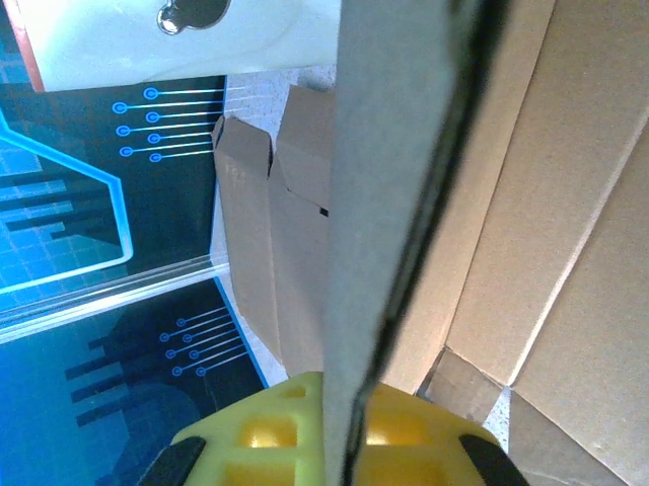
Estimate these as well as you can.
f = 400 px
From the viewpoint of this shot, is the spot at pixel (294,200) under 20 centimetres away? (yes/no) no
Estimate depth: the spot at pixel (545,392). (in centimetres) around 23 centimetres
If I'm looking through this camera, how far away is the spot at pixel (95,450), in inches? around 25 inches
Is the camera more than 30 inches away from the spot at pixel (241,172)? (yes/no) no
